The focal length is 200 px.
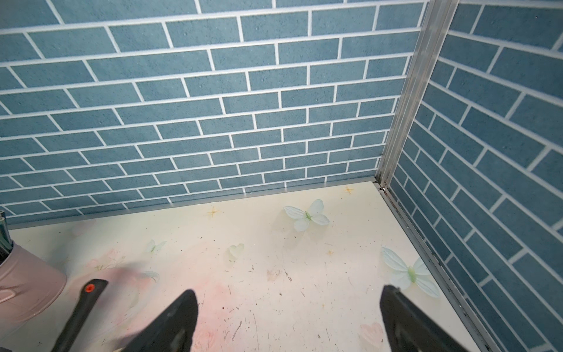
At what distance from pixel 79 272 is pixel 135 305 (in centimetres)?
17.4

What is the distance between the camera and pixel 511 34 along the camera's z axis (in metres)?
0.279

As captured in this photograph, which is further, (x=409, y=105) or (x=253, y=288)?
(x=409, y=105)

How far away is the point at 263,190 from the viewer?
602mm

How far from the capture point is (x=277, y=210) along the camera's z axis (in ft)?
1.725

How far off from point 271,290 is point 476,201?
0.408 meters

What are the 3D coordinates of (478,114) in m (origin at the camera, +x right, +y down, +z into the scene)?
(0.329, -0.108, 0.334)

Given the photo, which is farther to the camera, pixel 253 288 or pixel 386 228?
pixel 386 228

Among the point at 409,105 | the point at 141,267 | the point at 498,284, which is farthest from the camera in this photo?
the point at 409,105

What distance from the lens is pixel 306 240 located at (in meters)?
0.461

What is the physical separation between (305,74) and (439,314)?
0.491m

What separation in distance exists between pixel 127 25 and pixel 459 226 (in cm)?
69.9

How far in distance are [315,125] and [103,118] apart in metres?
0.469

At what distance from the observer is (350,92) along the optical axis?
0.453 metres

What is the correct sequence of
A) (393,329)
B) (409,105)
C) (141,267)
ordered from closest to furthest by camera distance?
(393,329) < (141,267) < (409,105)

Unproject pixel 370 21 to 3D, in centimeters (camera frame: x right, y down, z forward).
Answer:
(16.2, -28.4, 37.3)

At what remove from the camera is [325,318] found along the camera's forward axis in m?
0.351

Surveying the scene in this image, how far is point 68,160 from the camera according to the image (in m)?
0.468

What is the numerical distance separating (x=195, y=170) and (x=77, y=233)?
326 millimetres

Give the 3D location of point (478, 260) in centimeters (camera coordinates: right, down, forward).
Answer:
(35.9, 13.3, 36.4)

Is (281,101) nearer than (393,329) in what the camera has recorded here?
No

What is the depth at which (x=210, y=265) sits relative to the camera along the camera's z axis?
1.410 feet

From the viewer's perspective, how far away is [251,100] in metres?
0.436
